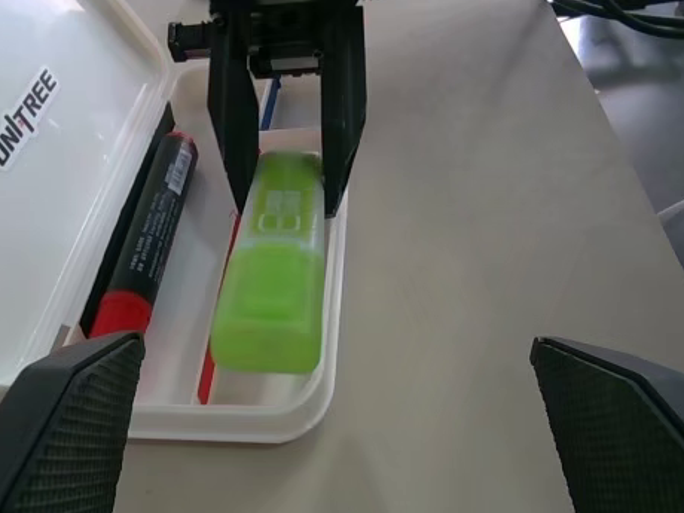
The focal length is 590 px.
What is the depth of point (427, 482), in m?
0.166
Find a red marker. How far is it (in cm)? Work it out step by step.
Pixel: (142, 235)
Endpoints: (128, 232), (170, 247)
Span in the image = √((170 − 128)² + (247 − 232)²) = 45 px
Actual span ≈ 1.6 cm
Depth = focal length × actual span ÷ span in the image = 590 × 1.6 ÷ 45 = 21.0 cm
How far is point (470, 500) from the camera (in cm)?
16.1
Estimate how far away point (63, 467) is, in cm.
6.9
